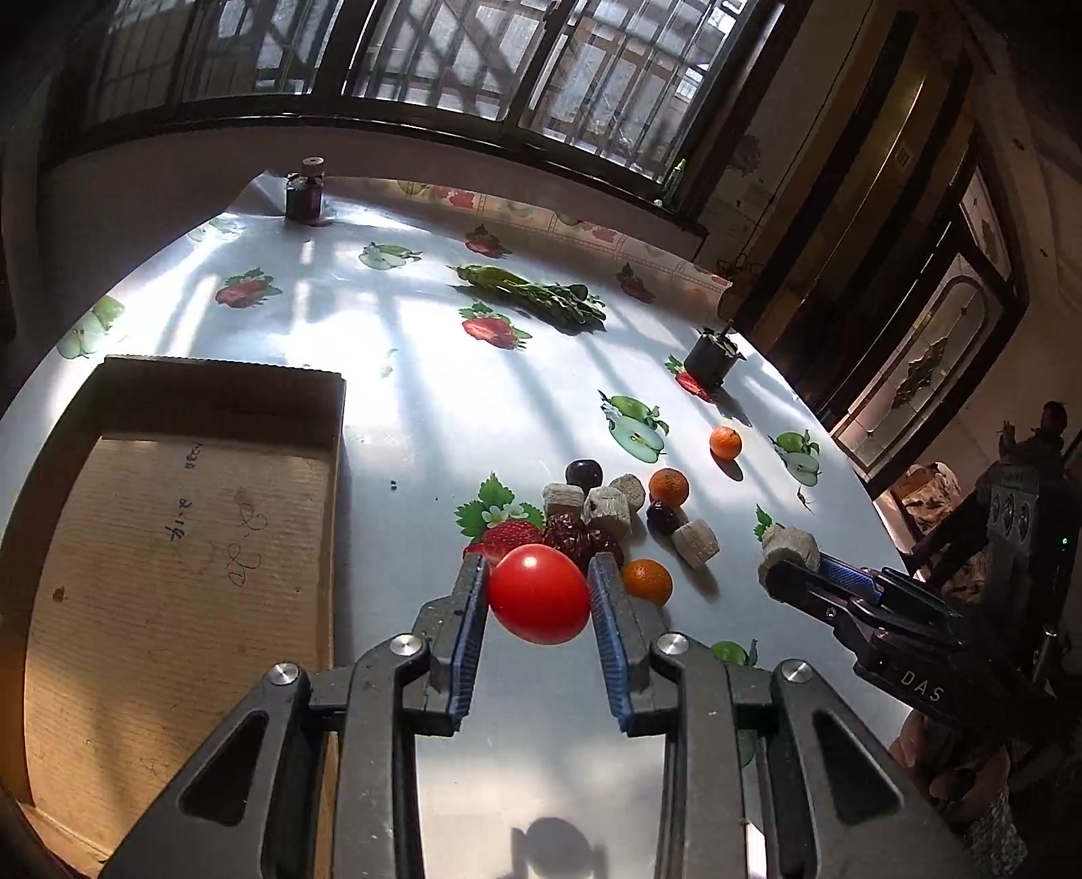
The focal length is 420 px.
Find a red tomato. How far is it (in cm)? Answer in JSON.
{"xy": [539, 599], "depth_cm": 10.8}
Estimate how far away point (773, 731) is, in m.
0.058
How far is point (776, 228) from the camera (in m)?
1.219
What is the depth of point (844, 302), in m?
1.148
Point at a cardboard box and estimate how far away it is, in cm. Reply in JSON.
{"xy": [223, 554], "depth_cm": 16.7}
